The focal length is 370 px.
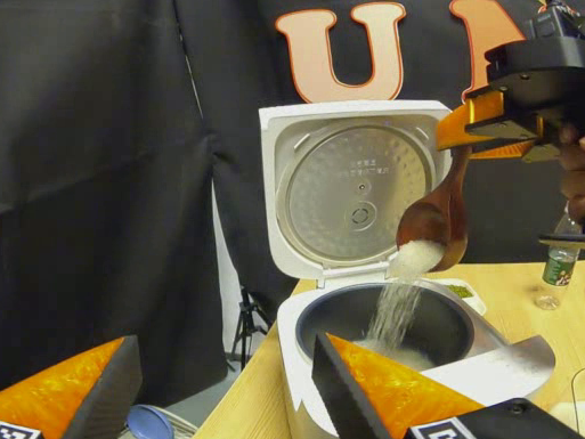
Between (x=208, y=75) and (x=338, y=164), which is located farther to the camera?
(x=208, y=75)

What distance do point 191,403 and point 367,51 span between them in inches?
57.83

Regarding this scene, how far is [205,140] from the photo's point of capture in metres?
1.006

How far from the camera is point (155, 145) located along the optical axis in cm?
80.4

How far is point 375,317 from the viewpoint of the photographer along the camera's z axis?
1.568ft

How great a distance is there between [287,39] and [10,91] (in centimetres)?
67.6

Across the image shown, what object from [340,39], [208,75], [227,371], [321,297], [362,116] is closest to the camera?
[362,116]

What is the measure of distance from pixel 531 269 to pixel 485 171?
11.36 inches

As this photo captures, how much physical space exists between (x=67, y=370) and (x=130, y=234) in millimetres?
702

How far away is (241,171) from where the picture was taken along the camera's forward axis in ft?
3.397

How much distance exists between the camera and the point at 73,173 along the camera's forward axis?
578 millimetres

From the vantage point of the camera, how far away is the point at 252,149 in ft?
3.292

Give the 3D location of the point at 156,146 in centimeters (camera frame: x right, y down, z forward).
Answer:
(-31.9, -19.7, 80.4)

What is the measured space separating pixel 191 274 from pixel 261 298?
32.8cm

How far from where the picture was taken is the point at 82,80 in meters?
0.569

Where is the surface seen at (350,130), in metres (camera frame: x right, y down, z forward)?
(0.066, -0.109, 0.386)

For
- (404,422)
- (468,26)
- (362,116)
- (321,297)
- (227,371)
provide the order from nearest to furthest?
(404,422) → (362,116) → (321,297) → (468,26) → (227,371)

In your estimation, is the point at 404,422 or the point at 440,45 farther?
the point at 440,45

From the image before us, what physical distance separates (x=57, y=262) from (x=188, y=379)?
29.75 inches

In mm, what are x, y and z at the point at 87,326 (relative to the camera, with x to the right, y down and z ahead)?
(-403, 258, 626)

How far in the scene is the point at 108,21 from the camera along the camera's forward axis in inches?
24.22

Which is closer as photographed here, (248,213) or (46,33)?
(46,33)

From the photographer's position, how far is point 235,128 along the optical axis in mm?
986
